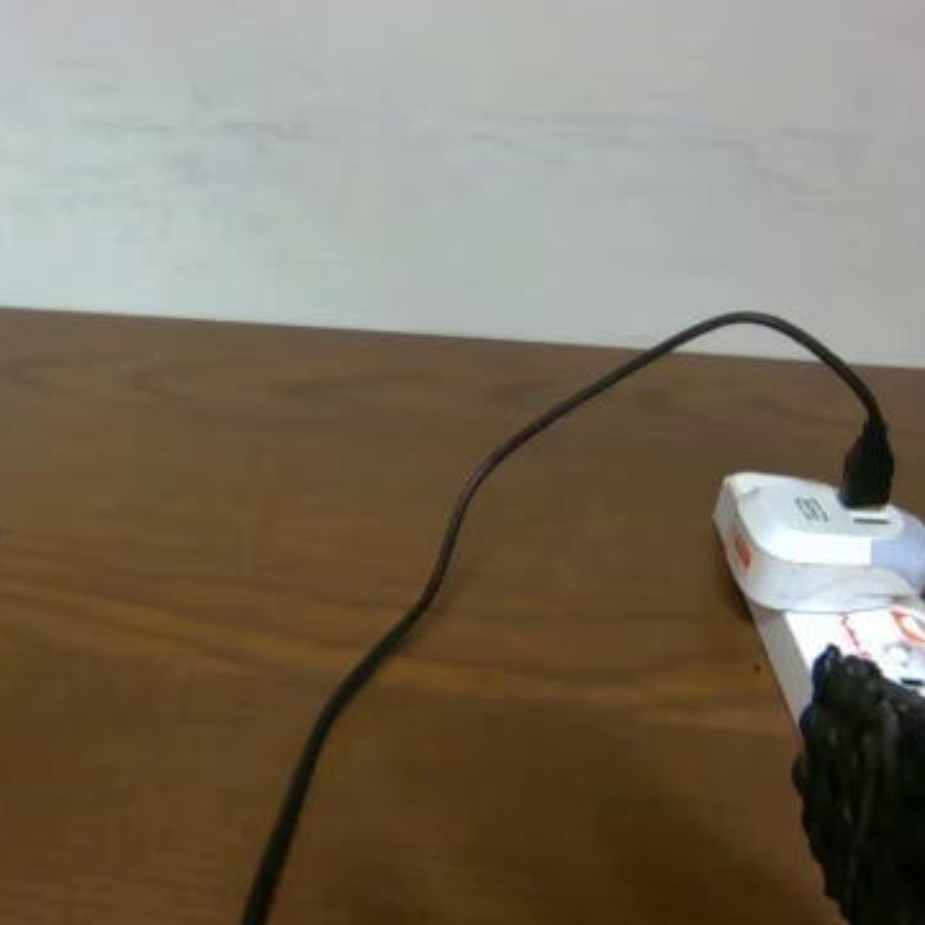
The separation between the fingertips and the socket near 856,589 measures 28.7 centimetres.
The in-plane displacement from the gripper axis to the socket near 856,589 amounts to 18.2 centimetres right and 10.5 centimetres down.
